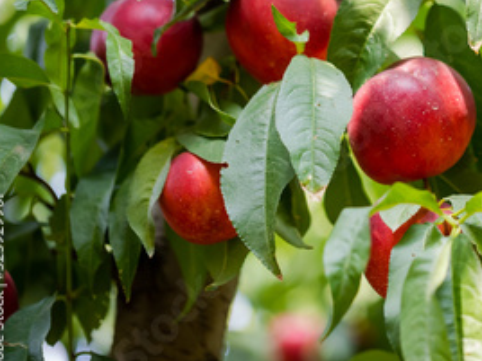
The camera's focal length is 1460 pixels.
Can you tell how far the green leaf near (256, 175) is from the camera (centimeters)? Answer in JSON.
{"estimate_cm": 72.1}
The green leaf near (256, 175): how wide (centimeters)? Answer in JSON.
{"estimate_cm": 3.7}
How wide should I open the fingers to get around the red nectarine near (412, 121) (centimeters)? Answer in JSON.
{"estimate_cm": 6.3}
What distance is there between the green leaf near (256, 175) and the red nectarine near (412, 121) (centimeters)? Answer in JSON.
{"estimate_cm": 9.2}
